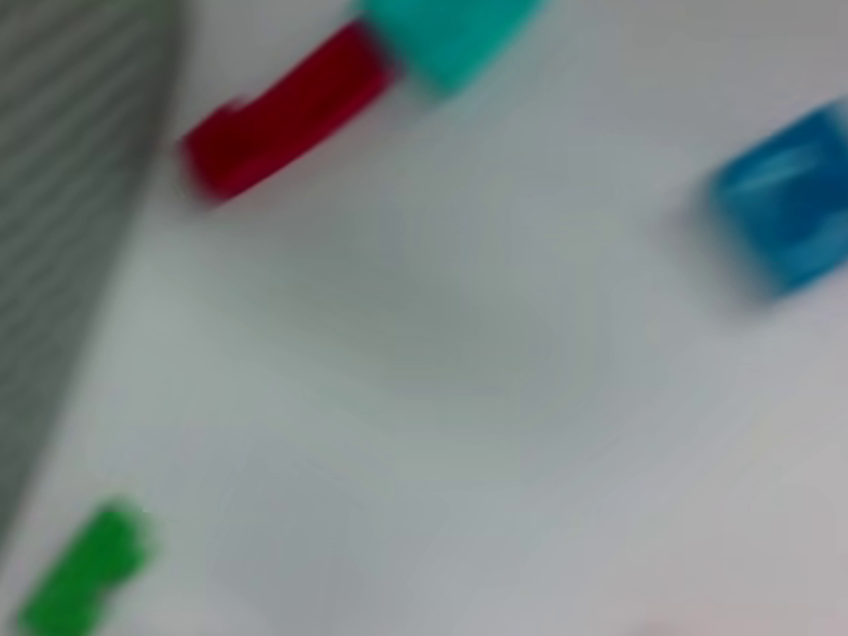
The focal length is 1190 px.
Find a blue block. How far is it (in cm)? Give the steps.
Pixel: (807, 203)
Edge pixels: (773, 138), (846, 259)
Apparent size = sqrt((846 - 773)**2 + (259 - 138)**2) = 141 px
Physical size ~ 3.0 cm
Distance from the camera = focal length * physical size / apparent size = 1190 * 3.0 / 141 = 25.3 cm
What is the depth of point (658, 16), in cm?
28.1
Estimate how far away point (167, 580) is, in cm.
25.9
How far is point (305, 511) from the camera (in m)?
0.261
